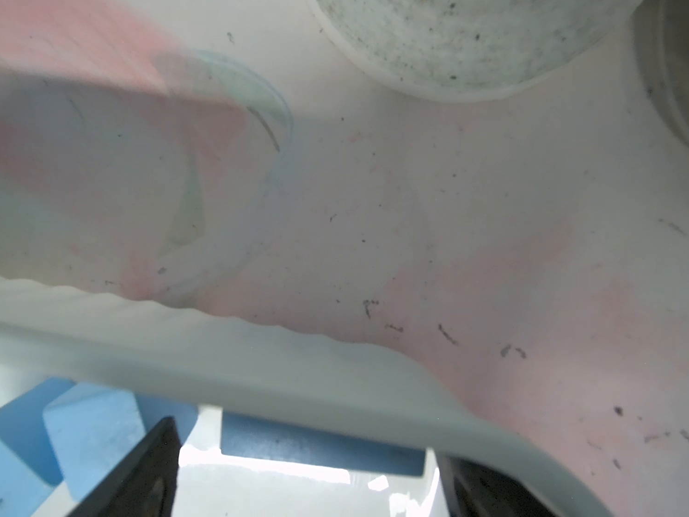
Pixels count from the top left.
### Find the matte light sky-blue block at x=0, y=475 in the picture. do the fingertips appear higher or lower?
higher

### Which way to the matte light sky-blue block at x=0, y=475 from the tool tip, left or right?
left

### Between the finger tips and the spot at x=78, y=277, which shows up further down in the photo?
the finger tips

